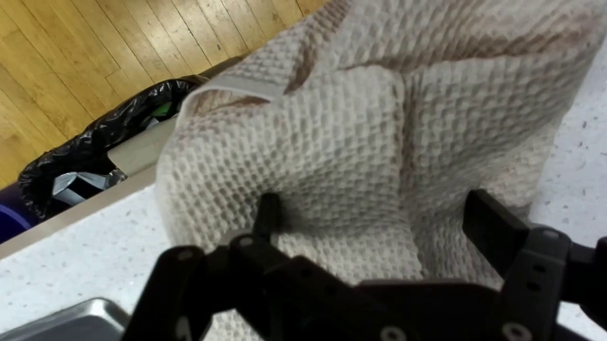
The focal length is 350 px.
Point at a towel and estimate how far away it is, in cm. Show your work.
Position in the image: (351, 156)
Edges: (167, 144), (552, 144)
Apparent size = 552 - 167 = 385 px
Actual size ≈ 15.2 cm
Depth = focal length · actual size / apparent size = 350 · 15.2 / 385 = 13.8 cm
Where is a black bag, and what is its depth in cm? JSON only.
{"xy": [109, 125], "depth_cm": 51.8}
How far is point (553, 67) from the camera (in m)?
0.12
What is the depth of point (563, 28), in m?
0.11
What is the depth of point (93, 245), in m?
0.17
